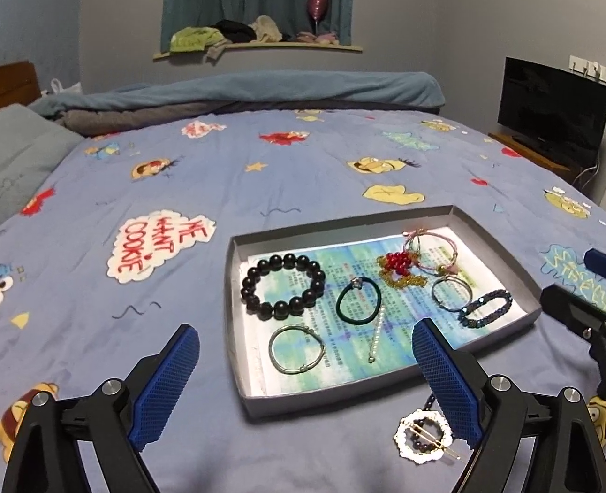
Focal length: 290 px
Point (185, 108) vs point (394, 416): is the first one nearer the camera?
Nope

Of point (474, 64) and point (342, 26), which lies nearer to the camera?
Point (474, 64)

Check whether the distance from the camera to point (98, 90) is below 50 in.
Nope

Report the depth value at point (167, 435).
6.3 in

